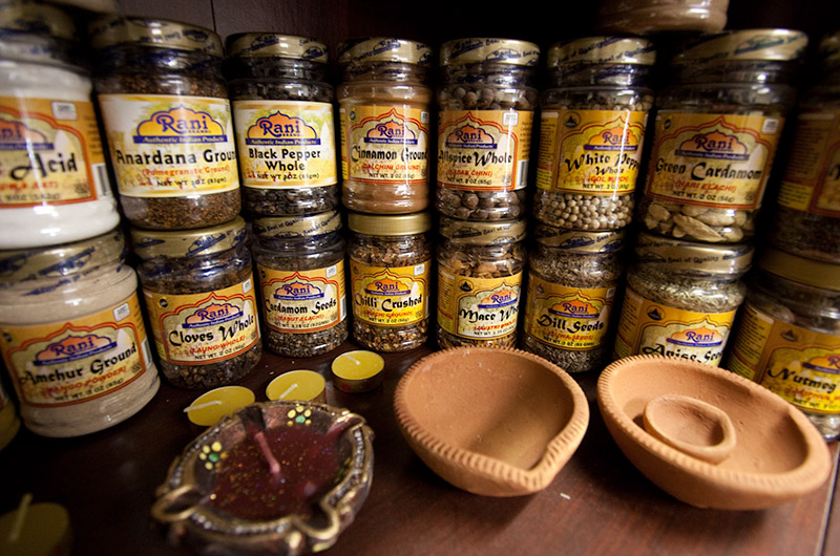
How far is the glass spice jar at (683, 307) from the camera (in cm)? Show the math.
Endpoints: (614, 359), (753, 248)
Actual span ≈ 10.4 cm
Apparent span = √((753 - 614)² + (359 - 248)²) = 178 px
Focal length ≈ 550 px
Depth = focal length × actual span / apparent span = 550 × 10.4 / 178 = 32.1 cm
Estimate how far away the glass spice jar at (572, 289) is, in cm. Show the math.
Endpoints: (579, 230), (567, 372)
Actual span ≈ 9.0 cm
Apparent span = √((579 - 567)² + (372 - 230)²) = 143 px
Depth = focal length × actual span / apparent span = 550 × 9.0 / 143 = 34.6 cm
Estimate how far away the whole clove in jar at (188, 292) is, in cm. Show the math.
Endpoints: (189, 230), (210, 388)
Actual span ≈ 9.4 cm
Apparent span = √((210 - 189)² + (388 - 230)²) = 159 px
Depth = focal length × actual span / apparent span = 550 × 9.4 / 159 = 32.5 cm
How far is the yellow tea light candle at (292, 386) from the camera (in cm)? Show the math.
Endpoints: (265, 388), (325, 391)
Actual span ≈ 3.6 cm
Apparent span = √((325 - 265)² + (391 - 388)²) = 60 px
Depth = focal length × actual span / apparent span = 550 × 3.6 / 60 = 33.0 cm
